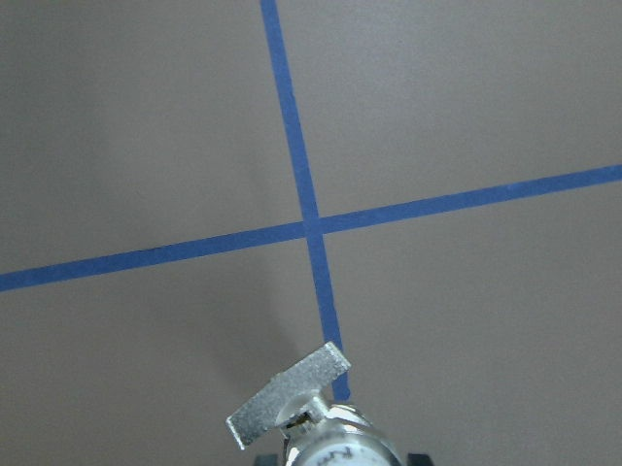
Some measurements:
how far the spot at pixel x=169, y=85 from the spot at pixel x=350, y=279
Use millimeters. Answer: Roughly 163 millimetres.
Tell me the distance from the camera to the spot at pixel x=251, y=112. Use millimeters. Answer: Roughly 279 millimetres.
Estimate, in the real 3D scene, the distance from the spot at pixel x=347, y=329 to the spot at pixel x=301, y=320. Use millimeters. Answer: Roughly 28 millimetres.
Depth estimate for the spot at pixel x=347, y=329, please. Use millimeters. Answer: Roughly 268 millimetres.
distance from camera to the spot at pixel x=169, y=85? Use millimeters. Answer: Roughly 279 millimetres.
Not the pixel distance, the real one: how far is the spot at pixel x=302, y=282 from the spot at pixel x=152, y=287? Use millimeters. Answer: Roughly 89 millimetres.
What's the z-distance of the spot at pixel x=302, y=282 from the camera? Use millimeters. Answer: Roughly 270 millimetres.
